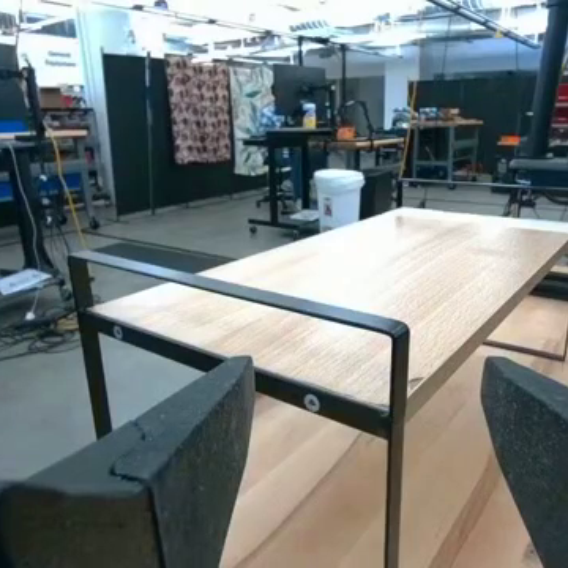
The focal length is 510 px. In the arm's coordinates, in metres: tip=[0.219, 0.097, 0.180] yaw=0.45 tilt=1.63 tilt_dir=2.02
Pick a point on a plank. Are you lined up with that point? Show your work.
Plank: at (414, 270)
Going straight down, the gripper lands: below the image
Offset right in the image ≈ 0.053 m
Offset up in the image ≈ 0.247 m
Image right, in the arm's axes = (cos(yaw), sin(yaw)) = (cos(0.45), sin(0.45)) = (0.900, 0.435)
Image up, in the arm's axes = (-sin(yaw), cos(yaw)) = (-0.435, 0.900)
Move = offset right * image right + offset up * image up = 0.053 * (0.900, 0.435) + 0.247 * (-0.435, 0.900) = (-0.060, 0.245) m
Target = tip + move = (0.219, 0.097) + (-0.060, 0.245) = (0.159, 0.342) m
Distance to move = sqrt((-0.060)^2 + 0.245^2) = 0.252 m
Lined up (within 0.02 m)? 0.252 >= 0.02, so no
